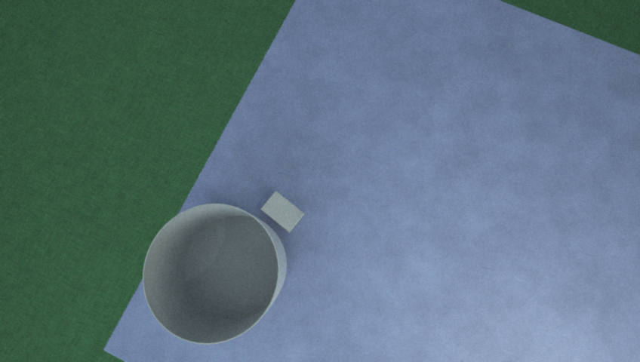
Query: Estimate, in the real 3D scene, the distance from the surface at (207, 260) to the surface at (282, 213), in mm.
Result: 140 millimeters
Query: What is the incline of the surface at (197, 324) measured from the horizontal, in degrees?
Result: 89 degrees
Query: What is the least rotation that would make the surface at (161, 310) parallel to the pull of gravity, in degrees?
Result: 0 degrees
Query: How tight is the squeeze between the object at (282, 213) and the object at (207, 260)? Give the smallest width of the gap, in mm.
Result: 11 millimeters
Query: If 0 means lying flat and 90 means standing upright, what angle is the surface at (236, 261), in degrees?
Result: 0 degrees
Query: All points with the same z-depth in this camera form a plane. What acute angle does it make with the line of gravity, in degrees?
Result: 79 degrees
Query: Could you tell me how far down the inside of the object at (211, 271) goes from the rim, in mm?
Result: 121 millimeters
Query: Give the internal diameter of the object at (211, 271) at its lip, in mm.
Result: 164 millimeters
